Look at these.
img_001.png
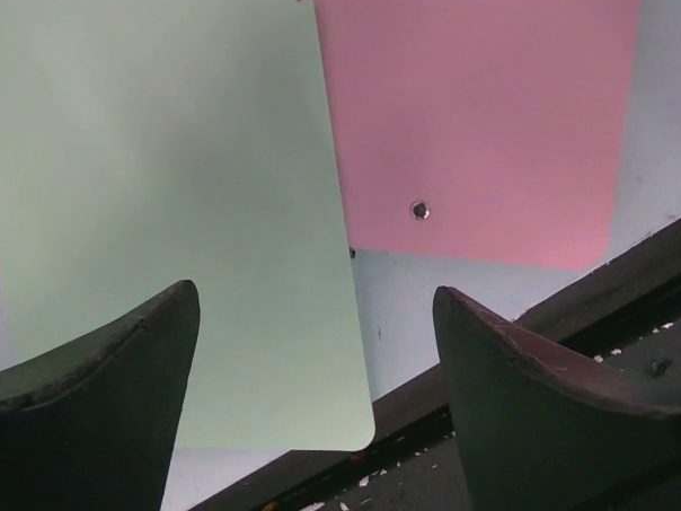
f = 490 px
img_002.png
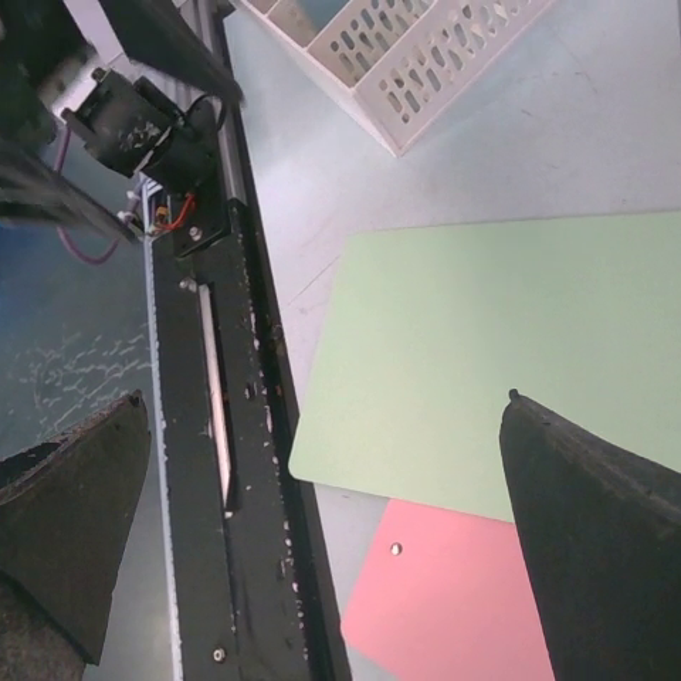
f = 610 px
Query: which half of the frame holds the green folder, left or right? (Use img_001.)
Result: left
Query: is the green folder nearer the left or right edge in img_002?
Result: right
